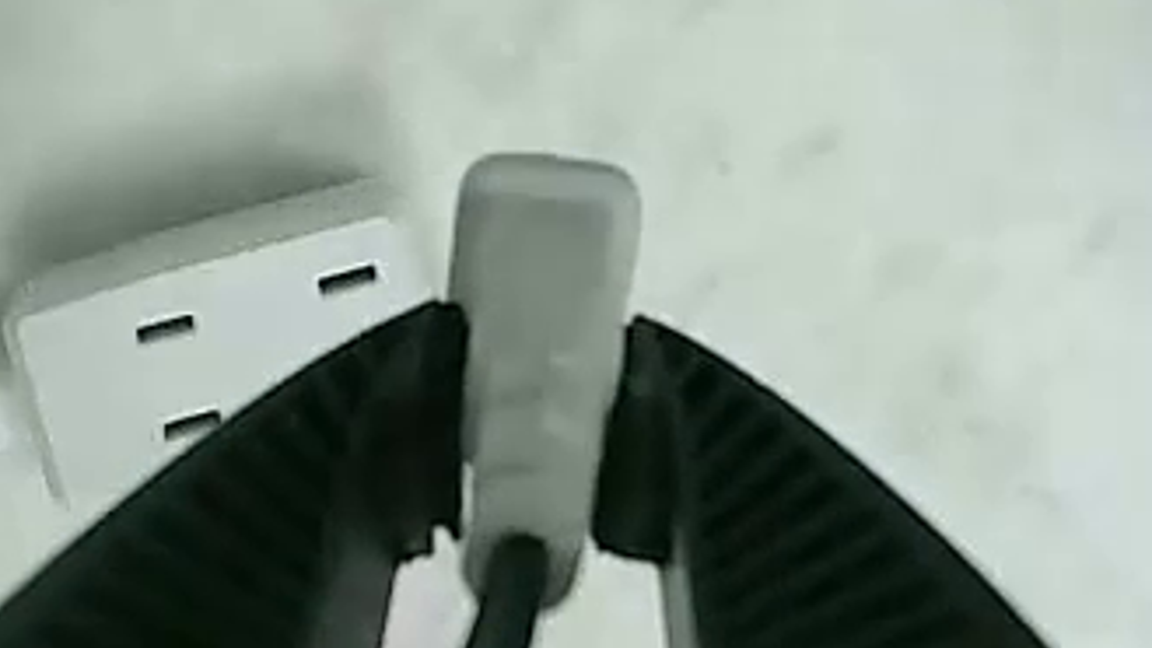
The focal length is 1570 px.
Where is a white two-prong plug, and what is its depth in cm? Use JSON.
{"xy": [544, 278], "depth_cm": 11.9}
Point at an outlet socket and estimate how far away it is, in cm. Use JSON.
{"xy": [187, 348], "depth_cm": 19.6}
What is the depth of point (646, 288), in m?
0.217
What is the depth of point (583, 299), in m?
0.119
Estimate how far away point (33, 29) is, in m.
0.200
